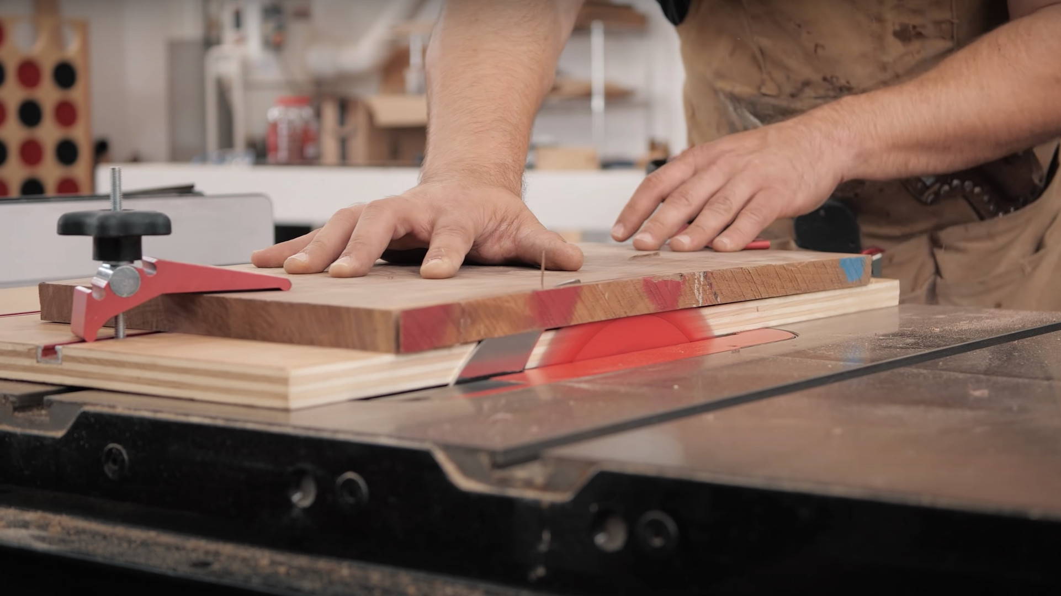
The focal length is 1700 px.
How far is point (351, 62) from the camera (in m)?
4.956
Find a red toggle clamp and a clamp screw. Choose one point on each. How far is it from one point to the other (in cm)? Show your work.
Red toggle clamp: at (144, 276), depth ≈ 92.4 cm
Clamp screw: at (119, 208), depth ≈ 96.4 cm
Difference across the image ≈ 4.6 cm
Depth difference = 96.4 - 92.4 = 4.0 cm
Total distance = sqrt(difference across the image^2 + depth difference^2) = sqrt(4.6^2 + 4.0^2) = 6.1 cm
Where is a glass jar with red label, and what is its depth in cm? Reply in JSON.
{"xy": [292, 131], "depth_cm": 400.9}
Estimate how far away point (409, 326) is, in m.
0.899
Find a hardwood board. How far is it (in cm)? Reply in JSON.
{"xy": [479, 295], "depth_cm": 95.4}
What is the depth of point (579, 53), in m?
4.887
